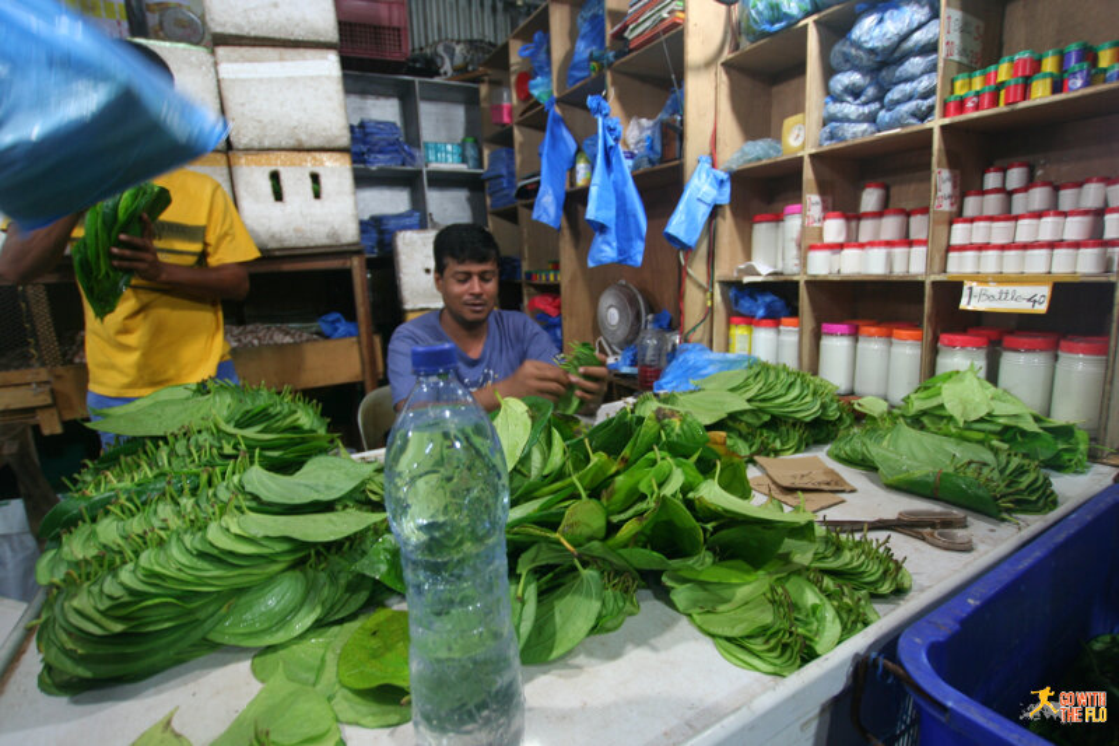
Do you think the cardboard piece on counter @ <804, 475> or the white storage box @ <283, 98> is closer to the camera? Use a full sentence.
Between the white storage box @ <283, 98> and the cardboard piece on counter @ <804, 475>, the nearer to the camera turns out to be the cardboard piece on counter.
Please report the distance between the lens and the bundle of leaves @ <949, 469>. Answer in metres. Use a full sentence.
The scene depth at the bundle of leaves @ <949, 469> is 1.00 m.
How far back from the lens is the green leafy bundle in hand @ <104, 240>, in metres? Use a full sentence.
Judging by eye, the green leafy bundle in hand @ <104, 240> is 1.31 m from the camera.
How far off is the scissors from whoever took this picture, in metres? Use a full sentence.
The photo places the scissors at a depth of 0.92 m.
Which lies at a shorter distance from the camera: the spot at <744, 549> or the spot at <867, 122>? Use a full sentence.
Of the spot at <867, 122> and the spot at <744, 549>, the one nearer the lens is the spot at <744, 549>.
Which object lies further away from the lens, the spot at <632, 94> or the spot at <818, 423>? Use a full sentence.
When the spot at <632, 94> and the spot at <818, 423> are compared by camera distance, the farther is the spot at <632, 94>.
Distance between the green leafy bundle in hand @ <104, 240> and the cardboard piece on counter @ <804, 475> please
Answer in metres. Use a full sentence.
The green leafy bundle in hand @ <104, 240> and the cardboard piece on counter @ <804, 475> sit about 1.43 m from each other.
